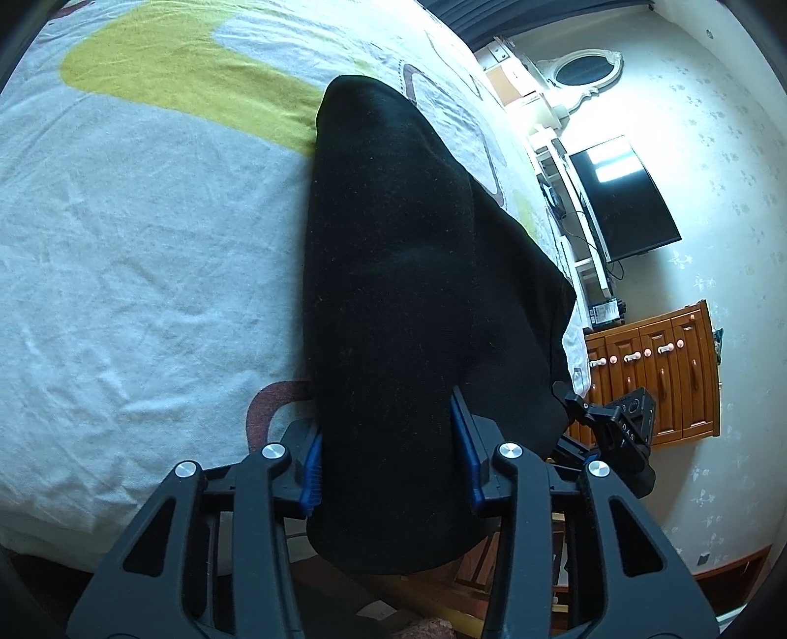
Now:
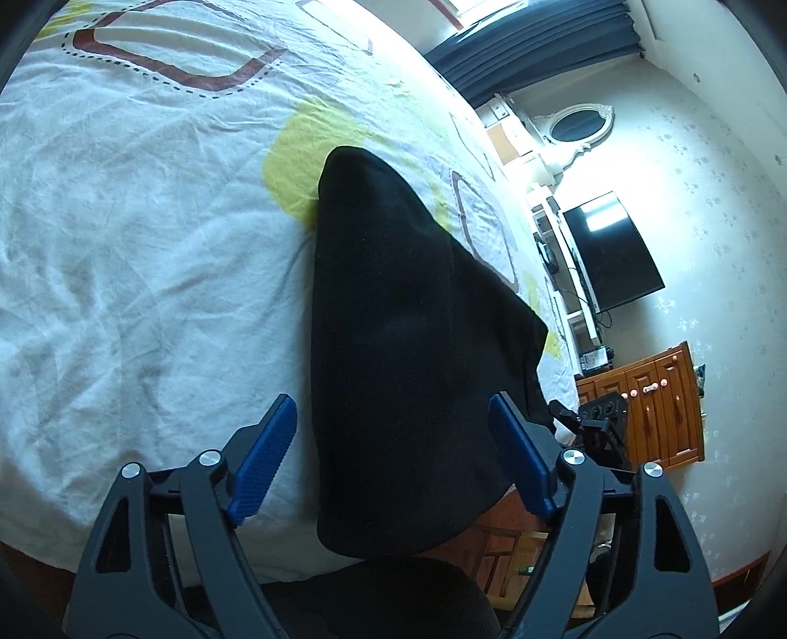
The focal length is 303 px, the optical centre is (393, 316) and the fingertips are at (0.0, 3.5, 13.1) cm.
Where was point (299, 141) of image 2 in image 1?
[162, 36]
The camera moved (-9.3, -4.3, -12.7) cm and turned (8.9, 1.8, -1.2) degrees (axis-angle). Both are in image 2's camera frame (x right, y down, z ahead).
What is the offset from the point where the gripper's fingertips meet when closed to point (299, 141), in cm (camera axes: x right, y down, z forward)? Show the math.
Match in image 1: (162, 36)
Lens distortion: too large to triangulate
Depth by eye: about 21.6 cm
Right of the camera: about -7.9 cm
Down from the camera: about -14.8 cm
Offset = (right, down, depth) - fingertips = (-7.9, -14.8, 21.6) - (0.0, 3.5, 13.1) = (-7.9, -18.3, 8.5) cm
If I closed now, would that point be between the fingertips? no
